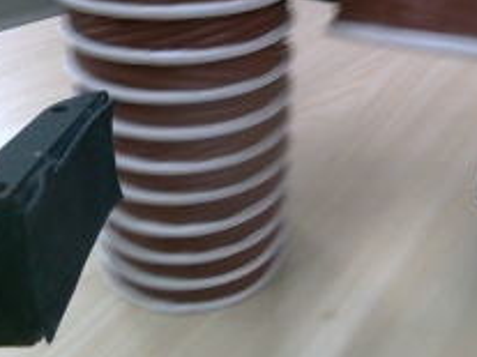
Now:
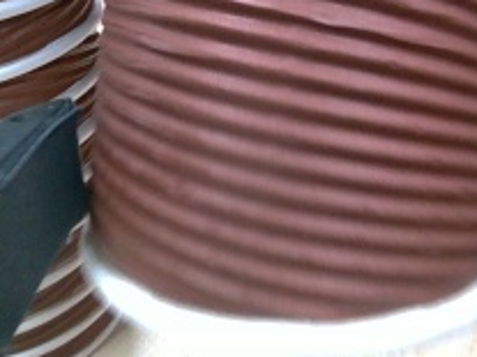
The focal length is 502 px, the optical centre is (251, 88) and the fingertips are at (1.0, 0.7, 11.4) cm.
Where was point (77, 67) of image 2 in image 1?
[277, 55]
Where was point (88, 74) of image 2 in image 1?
[283, 63]
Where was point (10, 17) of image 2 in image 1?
[246, 11]
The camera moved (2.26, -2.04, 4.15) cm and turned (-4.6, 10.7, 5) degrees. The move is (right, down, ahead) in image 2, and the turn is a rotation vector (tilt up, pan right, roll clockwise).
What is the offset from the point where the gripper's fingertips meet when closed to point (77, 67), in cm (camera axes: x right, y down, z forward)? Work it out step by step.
Same point in image 1: (277, 55)
Lens distortion: small
Corrected for the turn = (277, 55) rotated by (4.6, -10.7, -5) degrees = (178, 16)
Disparity in x = 178 - 77 = 101 px
Pixels from centre = 178 - 251 = -73 px
Depth = (focal length * move right - pixels from centre * move ahead) / disparity = (502 * 2.26 - (-73) * 4.15) / 101 = (1134.52 - (-302.95)) / 101 = 1437.47 / 101 = 14.2 cm
Right of the camera = (x - centre x) * depth / focal length = (77 - 251) * 14.2 / 502 = -4.9 cm
Down from the camera = (y - centre y) * depth / focal length = (67 - 88) * 14.2 / 502 = -0.6 cm
From the fingertips = (right, down, depth) - fingertips = (-4.9, -0.6, 14.2) - (1.0, 0.7, 11.4) = (-5.9, -1.3, 2.8) cm
Would closing now pinch that exact spot? no
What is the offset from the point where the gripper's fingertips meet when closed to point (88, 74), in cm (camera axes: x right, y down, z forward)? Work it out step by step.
Same point in image 1: (283, 63)
Lens distortion: small
Corrected for the turn = (283, 63) rotated by (4.6, -10.7, -5) degrees = (185, 23)
Disparity in x = 185 - 88 = 97 px
Pixels from centre = 185 - 251 = -66 px
Depth = (focal length * move right - pixels from centre * move ahead) / disparity = (502 * 2.26 - (-66) * 4.15) / 97 = (1134.52 - (-273.9)) / 97 = 1408.42 / 97 = 14.5 cm
Right of the camera = (x - centre x) * depth / focal length = (88 - 251) * 14.5 / 502 = -4.7 cm
Down from the camera = (y - centre y) * depth / focal length = (74 - 88) * 14.5 / 502 = -0.4 cm
From the fingertips = (right, down, depth) - fingertips = (-4.7, -0.4, 14.5) - (1.0, 0.7, 11.4) = (-5.7, -1.1, 3.1) cm
Would closing now pinch that exact spot? no
